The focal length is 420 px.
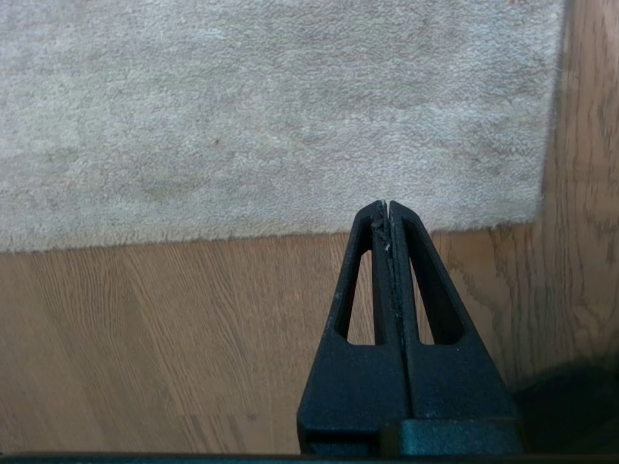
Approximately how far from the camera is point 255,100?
0.427m

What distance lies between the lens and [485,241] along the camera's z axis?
18.17 inches

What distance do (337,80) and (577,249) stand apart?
1.081 ft

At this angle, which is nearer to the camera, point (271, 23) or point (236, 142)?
point (271, 23)

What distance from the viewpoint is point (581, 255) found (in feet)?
1.476

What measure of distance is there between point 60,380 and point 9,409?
12.2cm

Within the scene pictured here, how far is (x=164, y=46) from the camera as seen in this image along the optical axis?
0.420m

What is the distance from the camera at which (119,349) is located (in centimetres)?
60.3

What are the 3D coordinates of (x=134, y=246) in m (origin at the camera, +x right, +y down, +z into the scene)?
(-0.213, 0.018, 0.529)

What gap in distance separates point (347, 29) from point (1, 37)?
0.342 meters

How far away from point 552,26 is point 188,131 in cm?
36.8

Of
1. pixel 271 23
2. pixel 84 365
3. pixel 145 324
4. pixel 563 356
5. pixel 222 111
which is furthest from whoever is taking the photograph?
pixel 84 365

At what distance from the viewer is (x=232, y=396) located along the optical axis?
607mm

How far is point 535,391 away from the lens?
1.601 feet

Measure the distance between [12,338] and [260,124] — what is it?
499mm

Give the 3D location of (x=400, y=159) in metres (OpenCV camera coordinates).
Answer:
(0.095, -0.075, 0.424)

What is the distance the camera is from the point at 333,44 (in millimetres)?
396

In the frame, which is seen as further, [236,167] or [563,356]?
[563,356]

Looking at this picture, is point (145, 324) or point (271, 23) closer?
point (271, 23)

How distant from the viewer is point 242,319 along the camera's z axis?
55.0 centimetres

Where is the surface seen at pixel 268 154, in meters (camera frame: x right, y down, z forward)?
(-0.042, -0.081, 0.447)

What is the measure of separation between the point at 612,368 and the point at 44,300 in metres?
0.760

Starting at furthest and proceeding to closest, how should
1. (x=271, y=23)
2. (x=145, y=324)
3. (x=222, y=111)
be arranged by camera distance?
(x=145, y=324)
(x=222, y=111)
(x=271, y=23)
